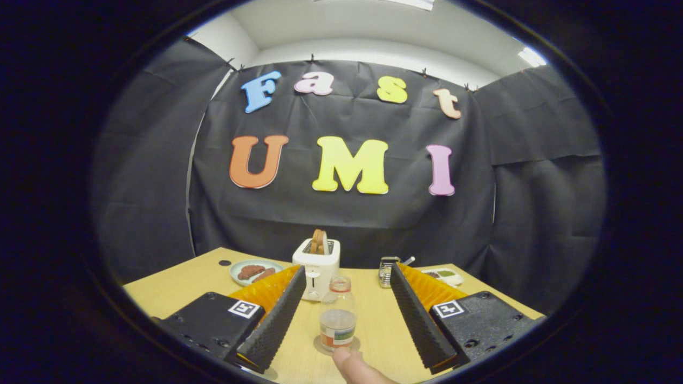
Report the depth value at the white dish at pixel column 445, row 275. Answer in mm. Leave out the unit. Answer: 518
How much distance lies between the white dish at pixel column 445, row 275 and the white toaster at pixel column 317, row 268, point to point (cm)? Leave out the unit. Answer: 50.1
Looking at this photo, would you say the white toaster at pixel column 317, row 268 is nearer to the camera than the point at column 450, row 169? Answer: Yes
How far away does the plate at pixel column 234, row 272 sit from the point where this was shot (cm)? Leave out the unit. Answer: 45.8
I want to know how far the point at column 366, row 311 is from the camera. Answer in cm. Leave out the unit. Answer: 35.6
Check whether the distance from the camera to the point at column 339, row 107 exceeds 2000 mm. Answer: No
